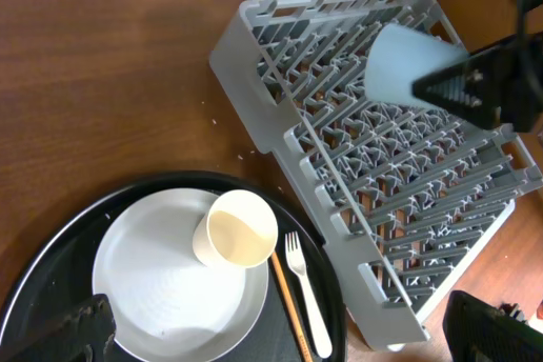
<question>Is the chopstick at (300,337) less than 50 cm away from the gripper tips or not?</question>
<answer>yes</answer>
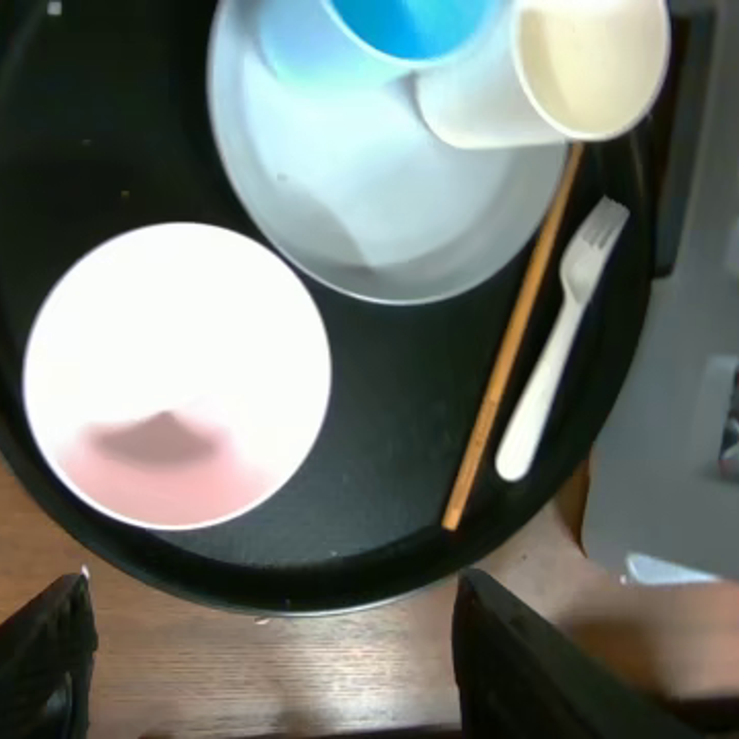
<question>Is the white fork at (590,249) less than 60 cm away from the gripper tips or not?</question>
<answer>yes</answer>
